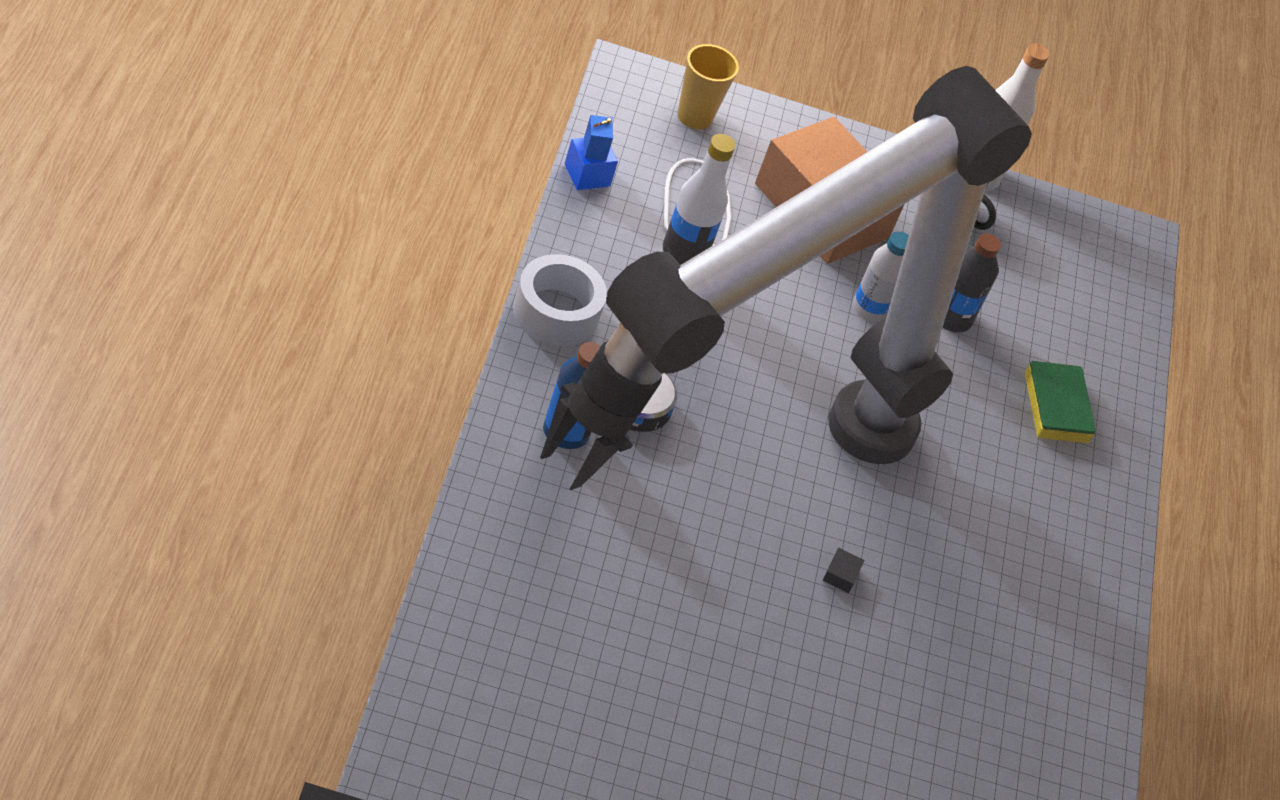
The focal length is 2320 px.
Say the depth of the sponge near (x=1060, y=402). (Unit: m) About 2.91 m.
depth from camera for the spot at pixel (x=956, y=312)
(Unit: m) About 2.96 m.
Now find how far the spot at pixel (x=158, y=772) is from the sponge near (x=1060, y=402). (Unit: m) About 1.27 m.
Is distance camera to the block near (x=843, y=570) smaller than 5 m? Yes.
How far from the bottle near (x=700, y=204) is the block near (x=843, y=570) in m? About 0.48 m.
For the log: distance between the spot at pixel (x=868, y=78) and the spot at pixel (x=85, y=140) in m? About 1.43 m.
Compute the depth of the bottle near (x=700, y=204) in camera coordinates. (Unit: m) About 2.81 m.
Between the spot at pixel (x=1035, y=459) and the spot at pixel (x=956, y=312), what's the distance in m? About 0.22 m.
